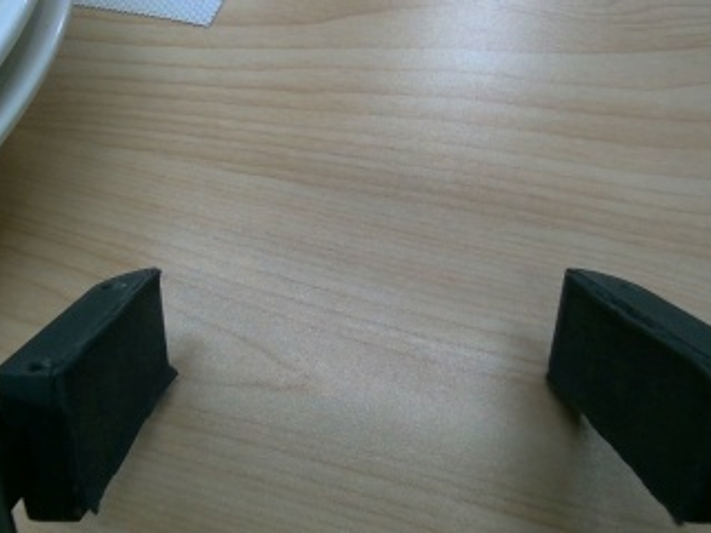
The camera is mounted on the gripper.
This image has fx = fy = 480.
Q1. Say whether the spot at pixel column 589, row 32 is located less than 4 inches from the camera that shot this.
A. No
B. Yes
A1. A. No

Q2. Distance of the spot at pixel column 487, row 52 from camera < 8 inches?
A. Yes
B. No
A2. A. Yes

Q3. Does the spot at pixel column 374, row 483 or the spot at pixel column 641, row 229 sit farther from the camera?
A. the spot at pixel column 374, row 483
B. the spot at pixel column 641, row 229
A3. B. the spot at pixel column 641, row 229

